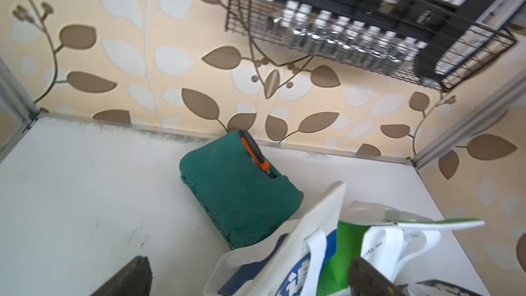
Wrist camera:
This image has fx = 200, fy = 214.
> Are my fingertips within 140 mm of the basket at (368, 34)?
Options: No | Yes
No
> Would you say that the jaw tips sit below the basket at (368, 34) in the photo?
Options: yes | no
yes
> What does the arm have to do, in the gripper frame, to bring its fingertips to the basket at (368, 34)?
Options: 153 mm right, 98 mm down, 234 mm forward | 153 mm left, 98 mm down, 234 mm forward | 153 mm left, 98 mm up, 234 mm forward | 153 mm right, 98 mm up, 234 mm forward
153 mm right, 98 mm up, 234 mm forward
